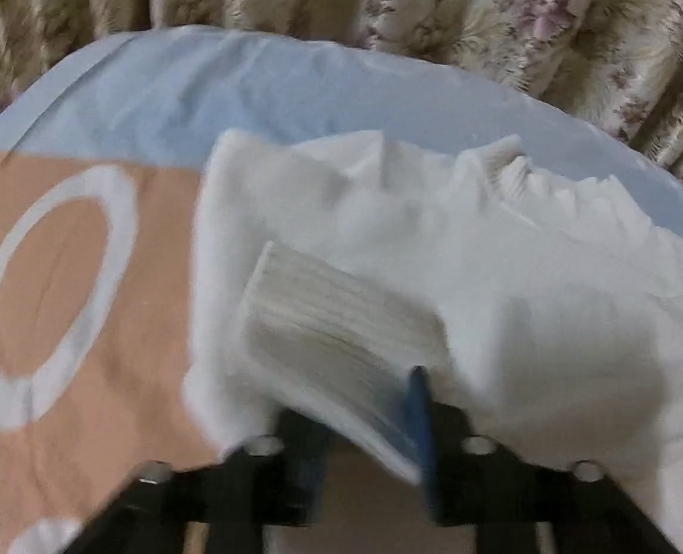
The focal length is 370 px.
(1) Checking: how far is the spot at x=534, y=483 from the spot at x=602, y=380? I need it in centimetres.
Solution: About 11.8 cm apart.
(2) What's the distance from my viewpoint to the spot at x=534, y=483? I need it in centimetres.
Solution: The depth is 6.5 cm.
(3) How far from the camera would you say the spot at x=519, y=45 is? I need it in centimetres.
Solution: I'd estimate 41.2 cm.
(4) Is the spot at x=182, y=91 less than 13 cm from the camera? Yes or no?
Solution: No
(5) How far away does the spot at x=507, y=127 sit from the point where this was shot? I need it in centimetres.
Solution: Looks like 28.6 cm.
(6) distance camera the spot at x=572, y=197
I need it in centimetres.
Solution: Maybe 23.1 cm.
